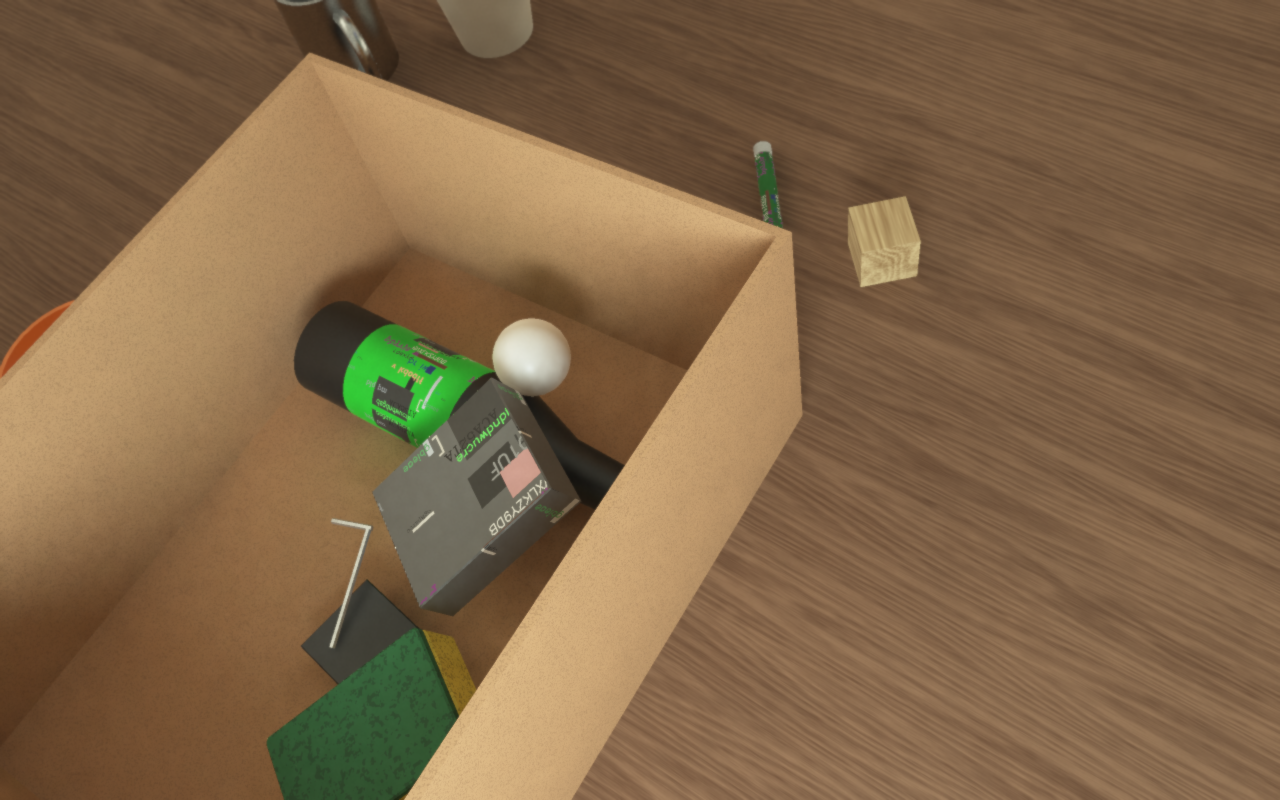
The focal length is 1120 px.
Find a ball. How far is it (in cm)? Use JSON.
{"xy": [531, 357], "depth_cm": 59.4}
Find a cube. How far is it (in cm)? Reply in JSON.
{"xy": [883, 241], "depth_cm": 66.1}
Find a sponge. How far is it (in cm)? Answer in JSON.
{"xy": [375, 724], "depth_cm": 53.2}
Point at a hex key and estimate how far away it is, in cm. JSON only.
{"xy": [355, 572], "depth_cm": 60.5}
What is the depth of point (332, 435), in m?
0.691
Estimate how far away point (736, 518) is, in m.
0.617
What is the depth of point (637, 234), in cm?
57.4
